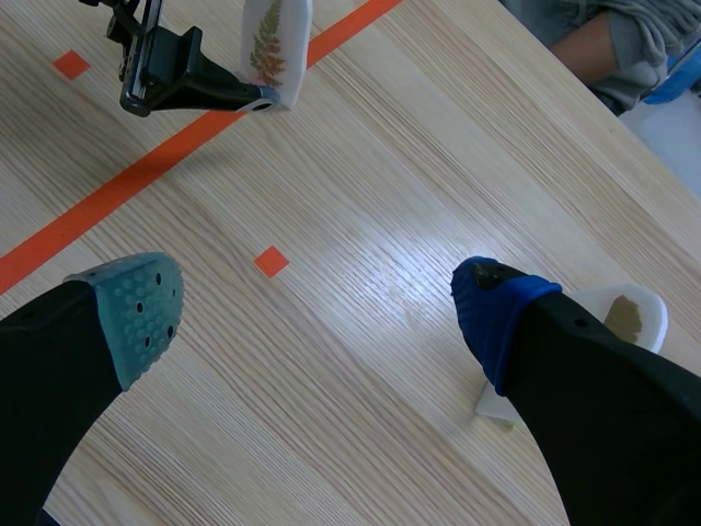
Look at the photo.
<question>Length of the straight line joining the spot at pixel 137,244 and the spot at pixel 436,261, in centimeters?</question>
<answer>23.9 cm</answer>
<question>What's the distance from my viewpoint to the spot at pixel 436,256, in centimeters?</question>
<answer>37.6 cm</answer>
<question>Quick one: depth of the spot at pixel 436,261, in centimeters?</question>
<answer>37.5 cm</answer>
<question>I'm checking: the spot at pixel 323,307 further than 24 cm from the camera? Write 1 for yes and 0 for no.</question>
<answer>1</answer>
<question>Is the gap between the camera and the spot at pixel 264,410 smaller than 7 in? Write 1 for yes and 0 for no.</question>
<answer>0</answer>
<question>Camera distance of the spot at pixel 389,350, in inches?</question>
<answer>13.5 in</answer>
